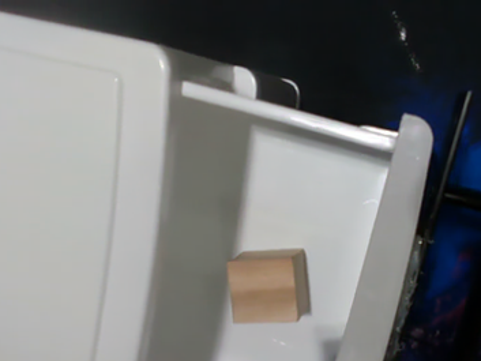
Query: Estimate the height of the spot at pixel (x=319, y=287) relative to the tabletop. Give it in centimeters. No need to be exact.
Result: 10
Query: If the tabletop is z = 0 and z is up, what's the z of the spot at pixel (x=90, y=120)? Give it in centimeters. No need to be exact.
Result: 19
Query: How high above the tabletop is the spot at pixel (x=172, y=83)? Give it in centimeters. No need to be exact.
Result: 19
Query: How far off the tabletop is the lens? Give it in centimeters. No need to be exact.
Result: 39
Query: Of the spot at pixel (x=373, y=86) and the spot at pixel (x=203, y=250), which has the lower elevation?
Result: spot at pixel (x=373, y=86)
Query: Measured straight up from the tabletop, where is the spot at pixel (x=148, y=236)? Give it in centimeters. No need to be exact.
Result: 19
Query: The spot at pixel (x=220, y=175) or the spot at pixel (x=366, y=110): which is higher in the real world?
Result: spot at pixel (x=220, y=175)
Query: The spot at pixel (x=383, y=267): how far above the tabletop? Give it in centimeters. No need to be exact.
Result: 21
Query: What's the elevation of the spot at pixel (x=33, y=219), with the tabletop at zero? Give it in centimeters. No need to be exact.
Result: 19
